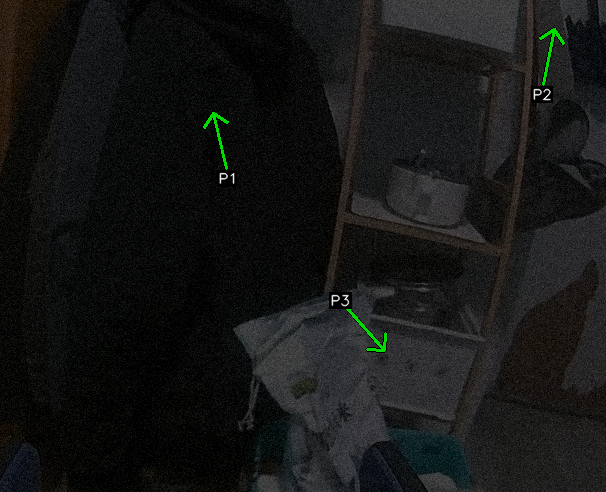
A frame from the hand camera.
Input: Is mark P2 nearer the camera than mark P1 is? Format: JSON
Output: {"estimate": false}
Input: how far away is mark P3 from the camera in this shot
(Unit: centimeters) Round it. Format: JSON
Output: {"estimate_cm": 81}
